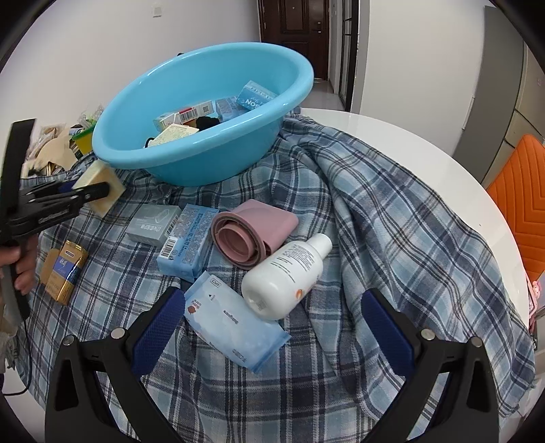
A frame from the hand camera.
Question: Determine whether the blue wipes pack at (228, 320) or the light blue box at (187, 242) is closer to the camera.
Answer: The blue wipes pack

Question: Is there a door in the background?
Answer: Yes, there is.

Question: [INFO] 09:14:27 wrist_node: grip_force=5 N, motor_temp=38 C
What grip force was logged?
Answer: The logged grip force was 5 N.

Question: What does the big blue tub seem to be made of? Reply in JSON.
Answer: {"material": "plastic"}

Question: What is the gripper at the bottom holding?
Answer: The gripper at the bottom isn't holding anything.

